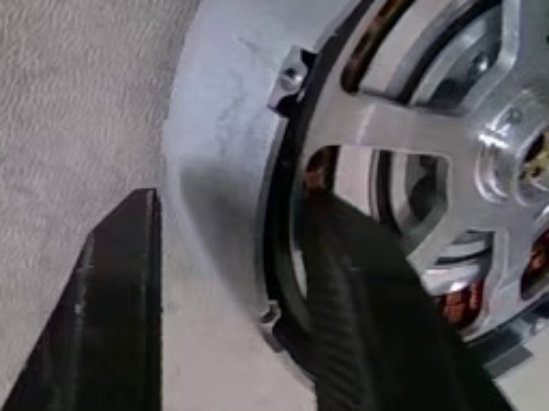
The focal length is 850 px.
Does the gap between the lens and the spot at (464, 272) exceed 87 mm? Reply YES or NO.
YES

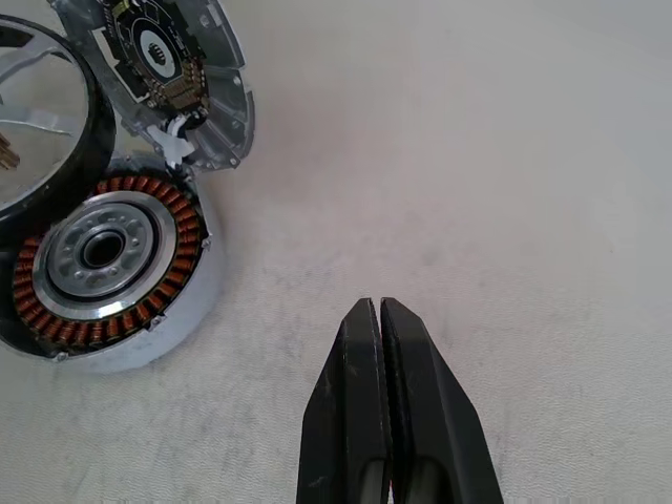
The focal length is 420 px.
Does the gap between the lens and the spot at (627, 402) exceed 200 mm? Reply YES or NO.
NO

